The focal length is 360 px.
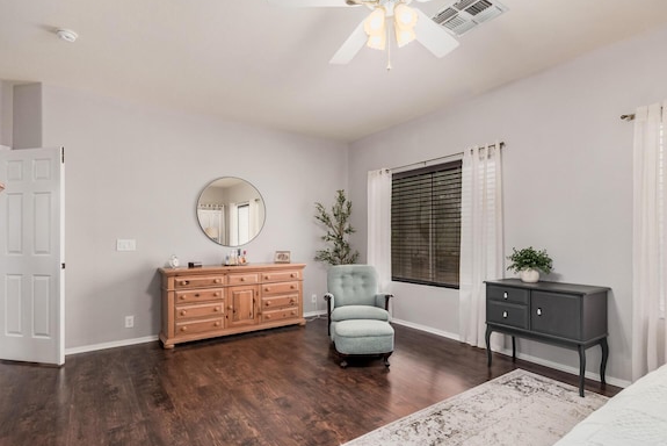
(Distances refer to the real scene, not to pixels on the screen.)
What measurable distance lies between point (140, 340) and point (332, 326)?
229 centimetres

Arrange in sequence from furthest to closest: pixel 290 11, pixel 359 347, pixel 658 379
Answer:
pixel 359 347
pixel 290 11
pixel 658 379

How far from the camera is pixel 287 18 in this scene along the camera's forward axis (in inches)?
101

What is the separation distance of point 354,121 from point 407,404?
11.6ft

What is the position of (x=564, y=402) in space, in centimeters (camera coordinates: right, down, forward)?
(167, 130, 255)

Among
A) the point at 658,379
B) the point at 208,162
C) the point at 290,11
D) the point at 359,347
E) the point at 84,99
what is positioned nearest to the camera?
the point at 658,379

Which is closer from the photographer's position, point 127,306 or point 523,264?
point 523,264

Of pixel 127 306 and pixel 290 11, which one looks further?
pixel 127 306

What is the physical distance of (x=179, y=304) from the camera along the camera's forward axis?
3.95m

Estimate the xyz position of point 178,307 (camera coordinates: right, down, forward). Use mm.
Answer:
(-1722, 937, 3937)

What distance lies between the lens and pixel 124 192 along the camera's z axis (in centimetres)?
409

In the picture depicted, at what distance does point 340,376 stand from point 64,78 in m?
3.89

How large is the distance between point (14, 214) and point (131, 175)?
3.65 feet

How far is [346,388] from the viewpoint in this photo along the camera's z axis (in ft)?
9.33

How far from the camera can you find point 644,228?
2676mm

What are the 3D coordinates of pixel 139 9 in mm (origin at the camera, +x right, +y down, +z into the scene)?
(-1323, -1450, 2485)

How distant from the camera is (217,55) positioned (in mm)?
3101

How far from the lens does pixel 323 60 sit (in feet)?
10.4

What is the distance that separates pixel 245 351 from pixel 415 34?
10.9 ft

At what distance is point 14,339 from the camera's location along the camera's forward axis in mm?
3466

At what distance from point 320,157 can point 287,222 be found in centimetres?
120

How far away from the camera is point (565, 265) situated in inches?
127

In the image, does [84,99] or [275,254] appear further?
[275,254]
